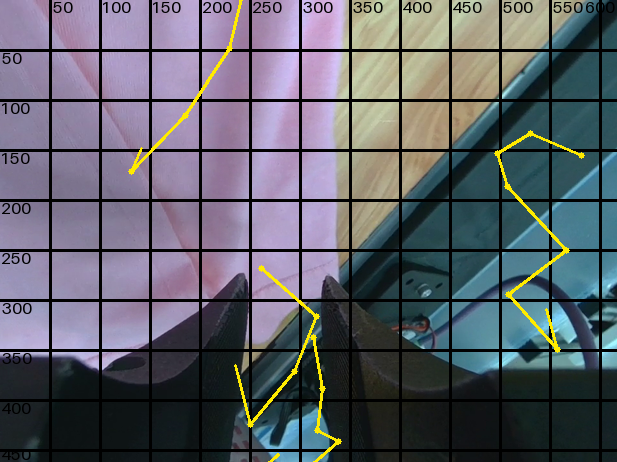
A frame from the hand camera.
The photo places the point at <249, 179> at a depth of 16.5 cm.
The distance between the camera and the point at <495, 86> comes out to 19.5 cm.
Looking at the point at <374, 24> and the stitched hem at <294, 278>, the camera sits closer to the point at <374, 24>.
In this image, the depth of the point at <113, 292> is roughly 17.5 cm.
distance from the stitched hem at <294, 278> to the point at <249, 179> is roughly 8.2 cm
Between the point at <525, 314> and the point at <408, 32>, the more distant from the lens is the point at <525, 314>.
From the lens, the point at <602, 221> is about 38.8 cm away.
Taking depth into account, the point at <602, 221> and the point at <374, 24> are 35.0 cm apart.
